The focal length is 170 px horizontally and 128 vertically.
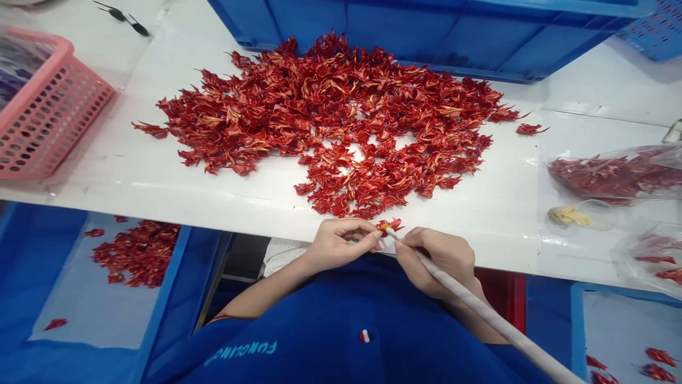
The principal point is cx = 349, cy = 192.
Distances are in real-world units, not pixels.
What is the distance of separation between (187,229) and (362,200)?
404 millimetres

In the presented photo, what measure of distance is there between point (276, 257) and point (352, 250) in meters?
0.24

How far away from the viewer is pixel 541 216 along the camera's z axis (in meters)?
0.28

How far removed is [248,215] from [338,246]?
164 mm

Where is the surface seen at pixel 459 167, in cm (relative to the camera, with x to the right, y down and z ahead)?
(18.4, -5.6, 28.0)

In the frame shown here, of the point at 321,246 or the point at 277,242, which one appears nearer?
the point at 321,246

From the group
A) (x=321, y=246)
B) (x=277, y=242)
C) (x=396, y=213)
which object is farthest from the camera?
(x=277, y=242)

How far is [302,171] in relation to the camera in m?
0.28

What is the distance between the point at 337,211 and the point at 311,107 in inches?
9.27

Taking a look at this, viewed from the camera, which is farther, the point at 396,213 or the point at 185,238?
the point at 185,238

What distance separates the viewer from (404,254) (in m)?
0.16

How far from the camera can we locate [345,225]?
0.20 m

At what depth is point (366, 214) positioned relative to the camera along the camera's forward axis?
24.9cm

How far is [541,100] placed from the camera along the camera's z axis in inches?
12.30

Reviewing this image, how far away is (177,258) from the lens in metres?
0.36

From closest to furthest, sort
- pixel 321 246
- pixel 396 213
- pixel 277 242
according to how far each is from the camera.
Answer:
pixel 321 246, pixel 396 213, pixel 277 242

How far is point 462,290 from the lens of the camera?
0.414 feet

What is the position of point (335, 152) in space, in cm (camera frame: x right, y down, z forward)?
(-2.5, -8.9, 27.5)

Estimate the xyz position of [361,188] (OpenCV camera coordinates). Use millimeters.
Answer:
(17, -8, 247)

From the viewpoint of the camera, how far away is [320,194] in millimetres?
256

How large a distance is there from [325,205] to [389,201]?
0.313 feet

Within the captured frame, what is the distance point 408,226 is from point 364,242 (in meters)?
0.10
